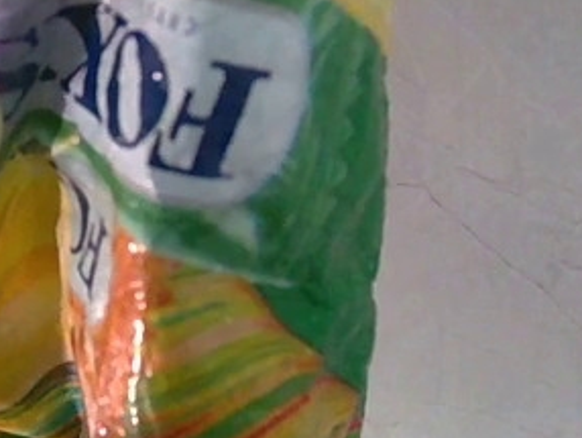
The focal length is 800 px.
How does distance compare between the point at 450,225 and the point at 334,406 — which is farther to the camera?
the point at 450,225

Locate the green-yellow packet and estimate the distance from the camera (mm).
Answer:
(27, 113), 60 mm

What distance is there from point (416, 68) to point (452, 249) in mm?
70

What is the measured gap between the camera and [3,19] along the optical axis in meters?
0.055

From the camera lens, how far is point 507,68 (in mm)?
314

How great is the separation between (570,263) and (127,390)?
29.3cm

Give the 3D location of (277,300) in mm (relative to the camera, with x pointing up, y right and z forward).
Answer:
(-6, -1, 57)

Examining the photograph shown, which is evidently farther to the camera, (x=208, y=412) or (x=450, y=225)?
(x=450, y=225)

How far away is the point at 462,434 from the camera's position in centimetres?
32.2

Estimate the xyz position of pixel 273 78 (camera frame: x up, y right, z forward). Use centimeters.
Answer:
(0.9, -0.1, 5.3)

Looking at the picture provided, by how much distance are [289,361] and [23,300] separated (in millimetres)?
29

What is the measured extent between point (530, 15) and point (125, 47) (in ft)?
0.942

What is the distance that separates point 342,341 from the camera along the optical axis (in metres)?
0.062

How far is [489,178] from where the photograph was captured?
317 mm

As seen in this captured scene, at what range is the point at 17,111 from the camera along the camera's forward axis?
2.33 inches

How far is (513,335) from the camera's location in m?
0.322

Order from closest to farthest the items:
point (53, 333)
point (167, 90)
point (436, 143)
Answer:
point (167, 90) < point (53, 333) < point (436, 143)

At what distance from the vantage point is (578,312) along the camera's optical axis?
325mm
